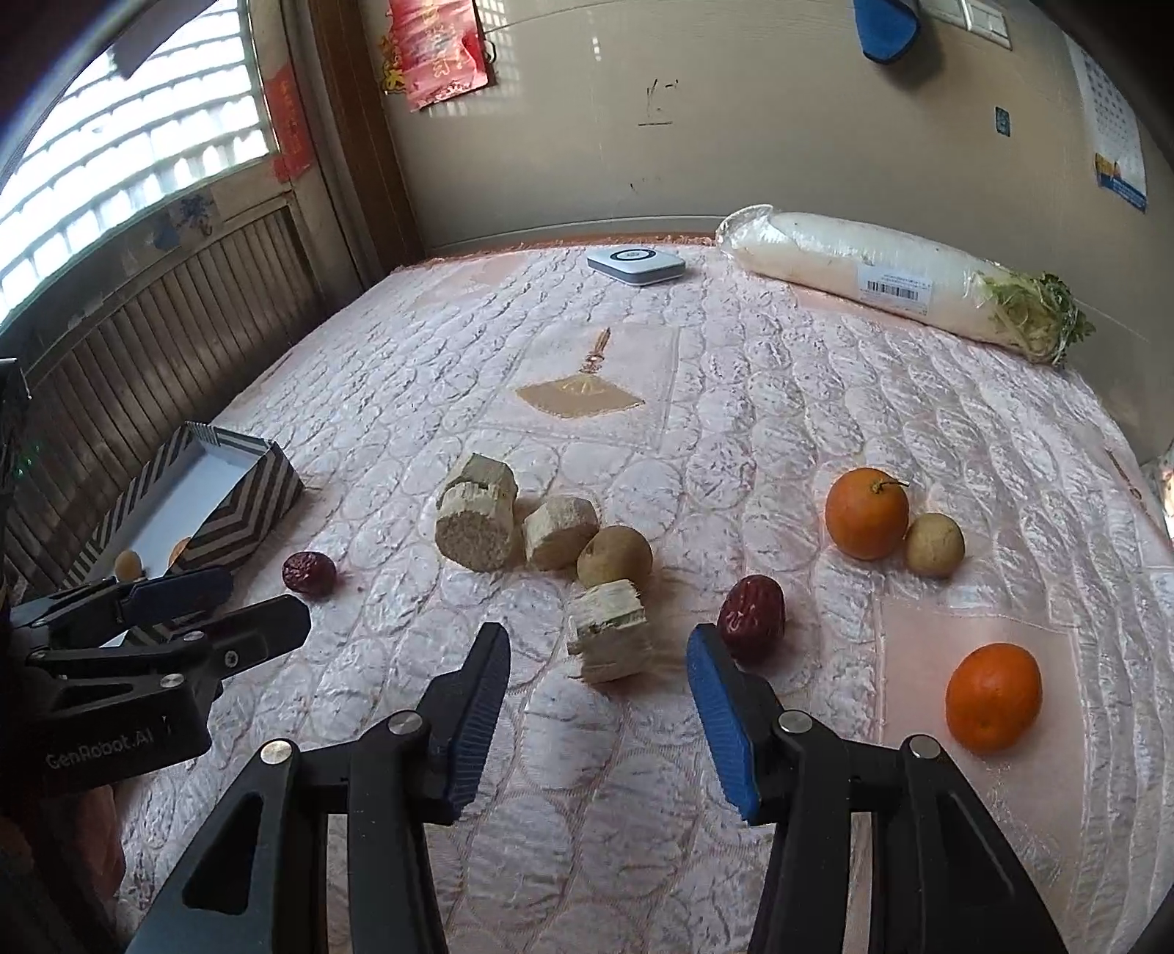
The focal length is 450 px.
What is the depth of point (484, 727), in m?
0.09
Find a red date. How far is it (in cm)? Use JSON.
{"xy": [752, 617], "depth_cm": 12.5}
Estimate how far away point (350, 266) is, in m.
0.61
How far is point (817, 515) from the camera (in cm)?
16.5
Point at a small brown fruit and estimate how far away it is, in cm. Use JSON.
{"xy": [617, 551], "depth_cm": 14.4}
